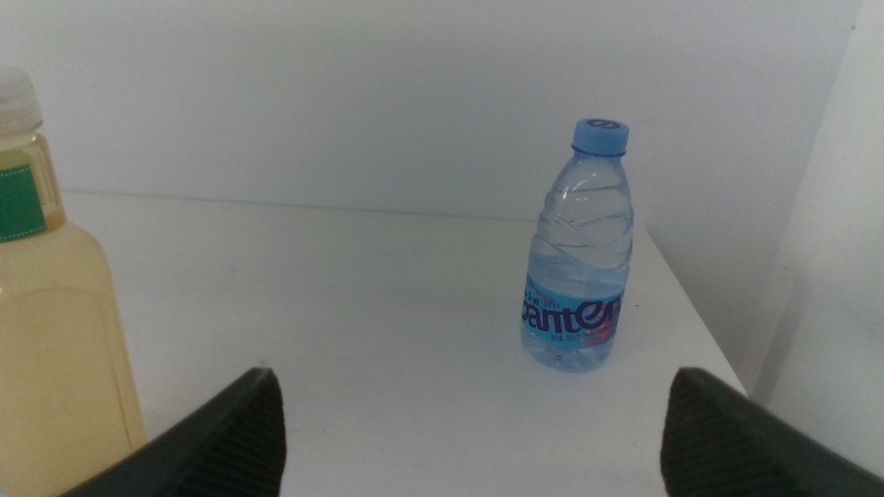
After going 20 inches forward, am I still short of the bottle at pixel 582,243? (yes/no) no
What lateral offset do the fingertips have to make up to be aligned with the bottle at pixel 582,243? 3 inches to the right
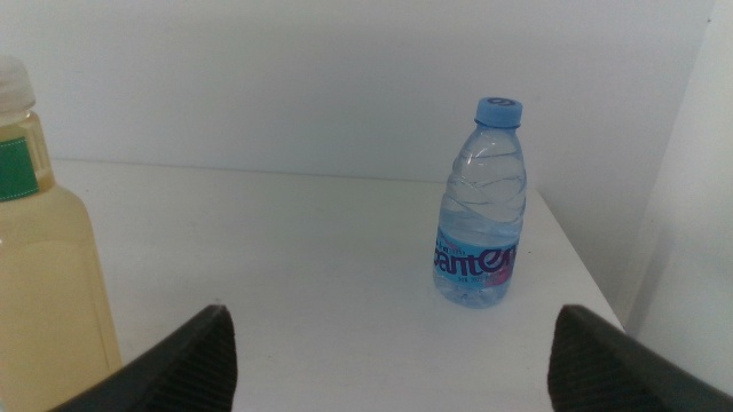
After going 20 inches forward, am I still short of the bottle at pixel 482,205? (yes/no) no
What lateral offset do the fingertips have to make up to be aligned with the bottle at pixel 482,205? 3 inches to the right
